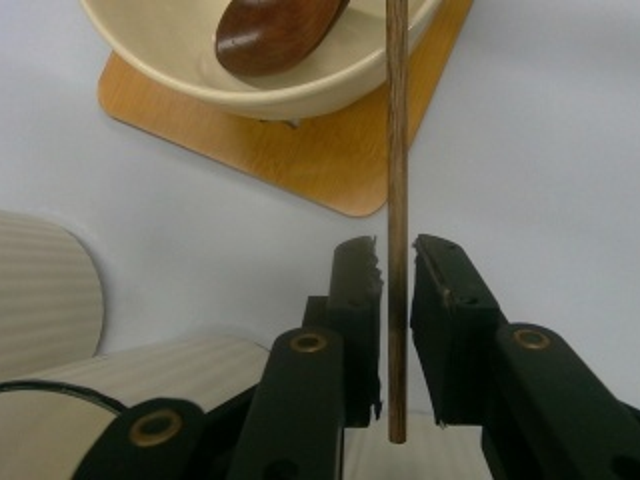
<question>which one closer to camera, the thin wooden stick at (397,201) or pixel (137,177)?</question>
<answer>Comparing the thin wooden stick at (397,201) with pixel (137,177), the nearer to the camera is the thin wooden stick at (397,201).</answer>
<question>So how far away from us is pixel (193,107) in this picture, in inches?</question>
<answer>Pixel (193,107) is at a depth of 7.6 inches.</answer>
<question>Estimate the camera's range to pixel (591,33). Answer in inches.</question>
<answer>Seen from the camera, pixel (591,33) lies at a depth of 6.7 inches.</answer>
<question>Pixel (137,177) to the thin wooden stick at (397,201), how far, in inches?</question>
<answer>The distance separating pixel (137,177) and the thin wooden stick at (397,201) is roughly 6.0 inches.</answer>
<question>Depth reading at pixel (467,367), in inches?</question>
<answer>Pixel (467,367) has a depth from the camera of 2.9 inches.</answer>
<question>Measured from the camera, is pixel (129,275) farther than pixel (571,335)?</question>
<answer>yes</answer>
